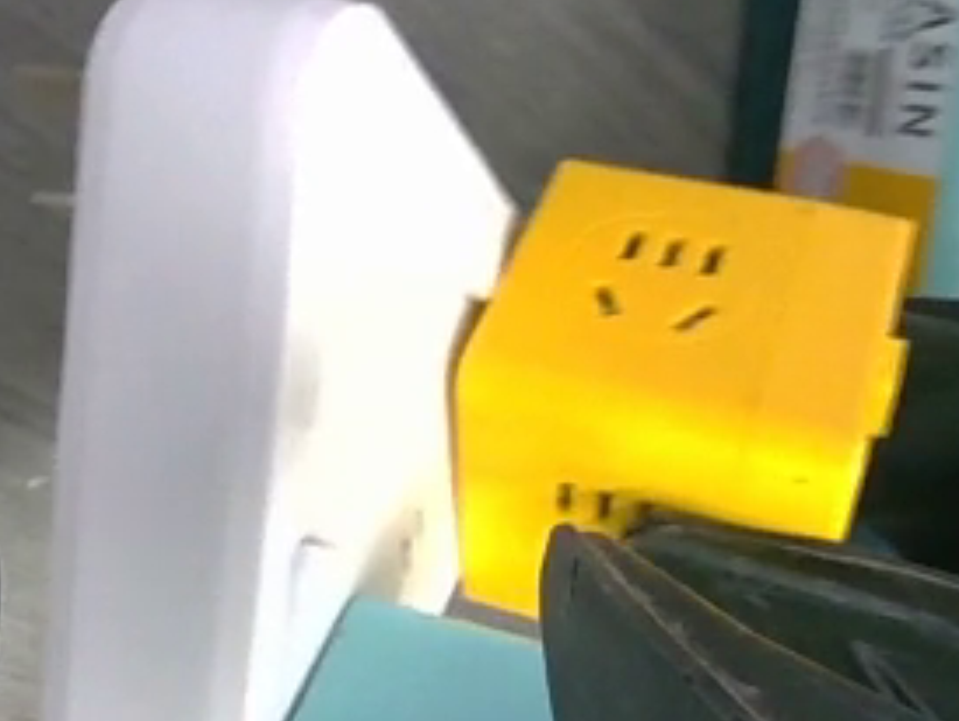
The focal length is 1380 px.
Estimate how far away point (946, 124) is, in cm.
28.9
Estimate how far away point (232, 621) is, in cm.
16.1
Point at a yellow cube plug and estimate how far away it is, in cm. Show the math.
Pixel: (684, 344)
Edge pixels: (456, 371), (871, 440)
Size in pixels = √((871 - 456)² + (440 - 371)²) = 421 px
Actual size ≈ 5.8 cm
Distance from the camera = focal length × actual size / size in pixels = 1380 × 5.8 / 421 = 19.0 cm
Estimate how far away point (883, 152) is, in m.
0.308
